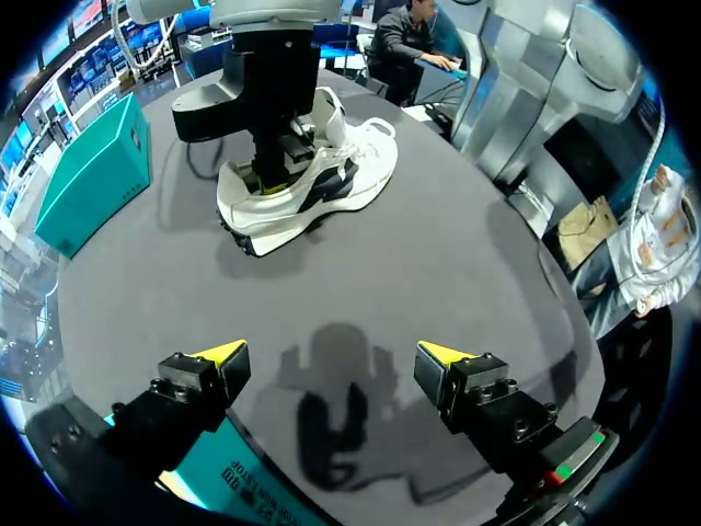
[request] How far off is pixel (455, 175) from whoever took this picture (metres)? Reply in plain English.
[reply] I'd say 0.397 metres.
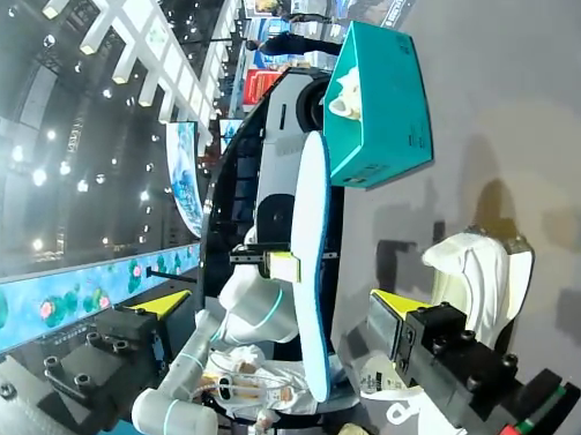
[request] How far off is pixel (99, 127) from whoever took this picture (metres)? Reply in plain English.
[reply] I'd say 4.138 metres.
